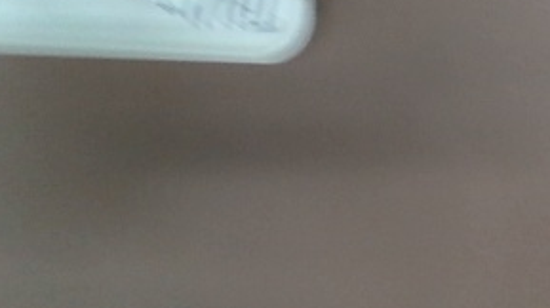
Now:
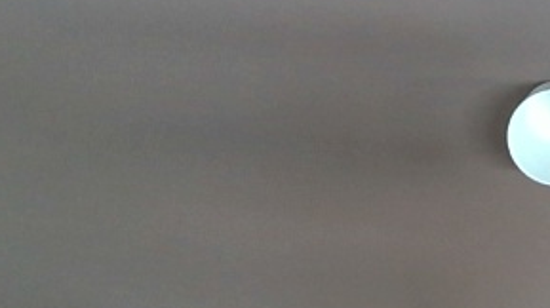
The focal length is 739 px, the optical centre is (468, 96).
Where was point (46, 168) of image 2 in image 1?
out of view
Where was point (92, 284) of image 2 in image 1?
out of view
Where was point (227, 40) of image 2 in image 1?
[464, 179]
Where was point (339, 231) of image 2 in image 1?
out of view
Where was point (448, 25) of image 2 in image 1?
out of view
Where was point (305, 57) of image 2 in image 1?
out of view
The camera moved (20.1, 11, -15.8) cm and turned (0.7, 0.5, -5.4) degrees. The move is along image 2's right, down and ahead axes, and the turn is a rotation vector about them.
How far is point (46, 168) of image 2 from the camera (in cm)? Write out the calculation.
In image 1: out of view, so can't triangulate
Estimated depth ≈ 69.6 cm
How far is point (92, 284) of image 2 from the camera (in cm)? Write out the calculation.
In image 1: out of view, so can't triangulate
Estimated depth ≈ 72.0 cm
